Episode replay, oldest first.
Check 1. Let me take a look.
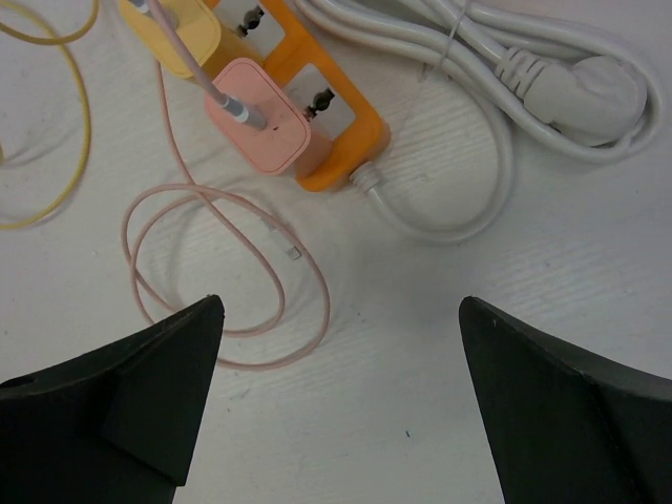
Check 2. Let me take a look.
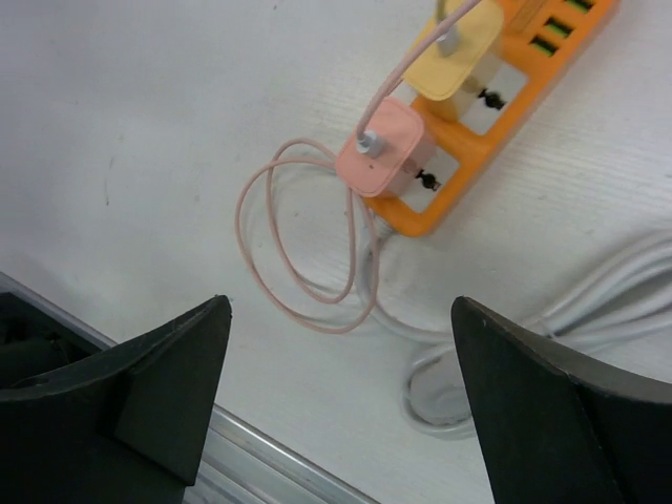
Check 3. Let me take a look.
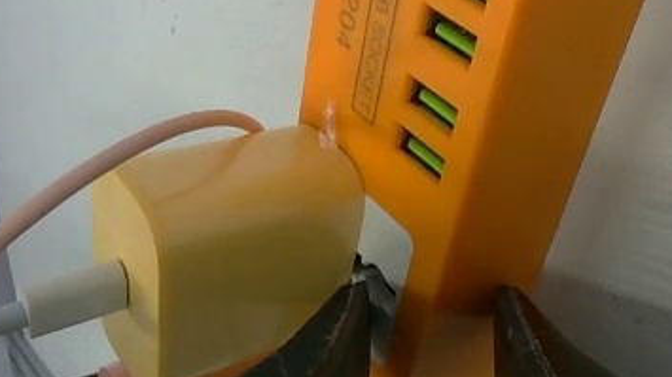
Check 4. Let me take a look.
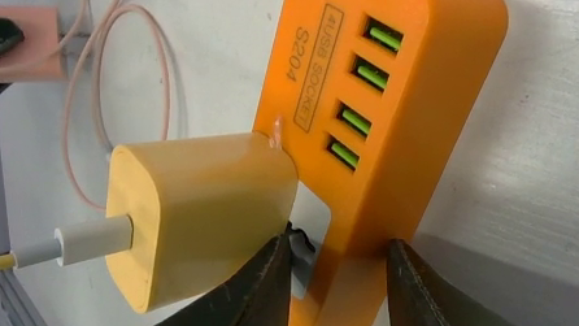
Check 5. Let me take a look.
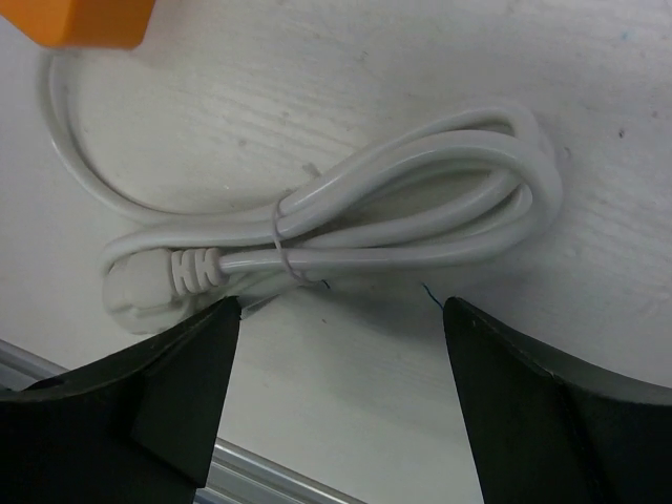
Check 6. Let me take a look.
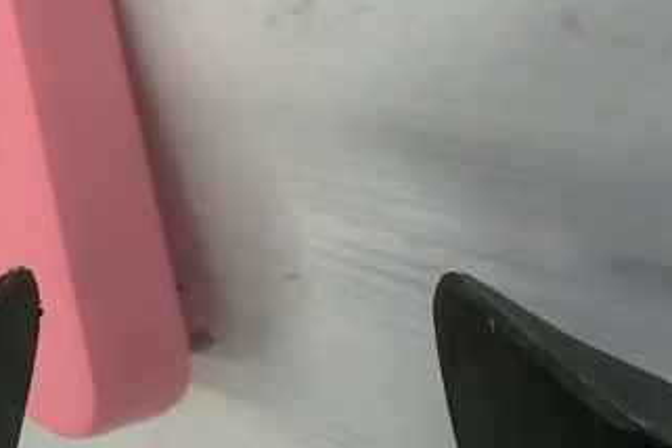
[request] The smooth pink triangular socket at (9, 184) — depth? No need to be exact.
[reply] 20 centimetres
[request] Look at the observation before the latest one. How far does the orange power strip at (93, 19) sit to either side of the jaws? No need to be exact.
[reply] 7 centimetres left
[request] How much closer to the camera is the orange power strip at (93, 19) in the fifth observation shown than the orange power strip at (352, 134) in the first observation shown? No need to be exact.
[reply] 7 centimetres
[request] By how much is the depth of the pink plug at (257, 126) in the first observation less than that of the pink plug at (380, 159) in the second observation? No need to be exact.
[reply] 3 centimetres
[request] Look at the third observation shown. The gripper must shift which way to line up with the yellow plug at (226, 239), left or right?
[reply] left
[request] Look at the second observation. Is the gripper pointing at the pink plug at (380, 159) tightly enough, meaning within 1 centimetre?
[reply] no
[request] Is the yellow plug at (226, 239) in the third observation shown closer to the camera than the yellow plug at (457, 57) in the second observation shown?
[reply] yes
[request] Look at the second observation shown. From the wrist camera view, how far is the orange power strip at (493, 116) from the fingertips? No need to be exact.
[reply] 13 centimetres
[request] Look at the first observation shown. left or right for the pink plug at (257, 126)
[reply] left
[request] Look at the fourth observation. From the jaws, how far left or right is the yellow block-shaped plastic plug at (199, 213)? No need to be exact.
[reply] 3 centimetres left
